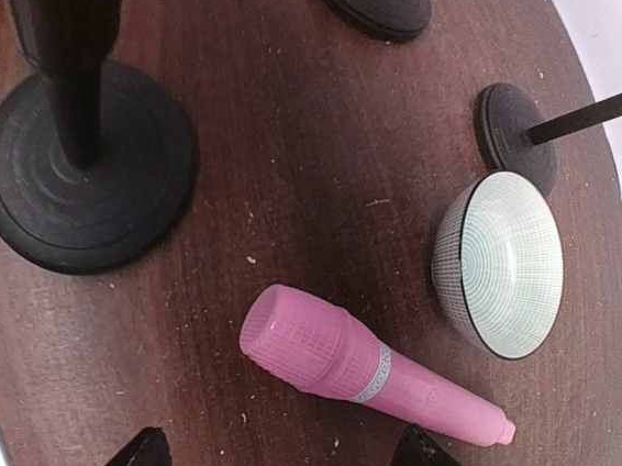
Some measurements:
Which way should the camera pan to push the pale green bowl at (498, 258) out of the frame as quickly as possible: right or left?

left

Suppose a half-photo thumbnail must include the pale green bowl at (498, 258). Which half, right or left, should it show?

right

